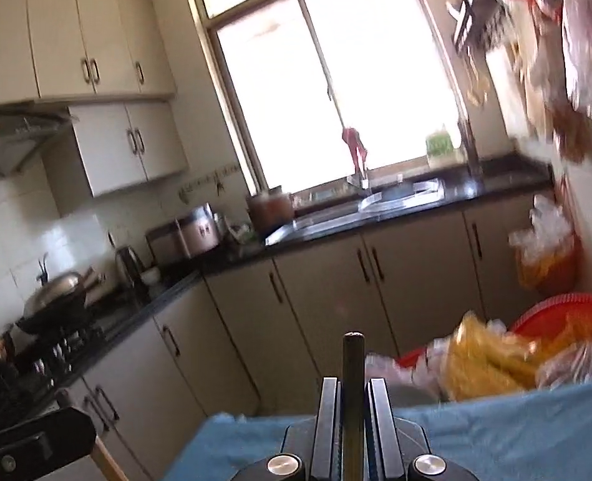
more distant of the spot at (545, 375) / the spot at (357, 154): The spot at (357, 154).
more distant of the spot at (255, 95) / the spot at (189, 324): The spot at (255, 95).
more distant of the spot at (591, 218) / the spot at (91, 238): The spot at (91, 238).
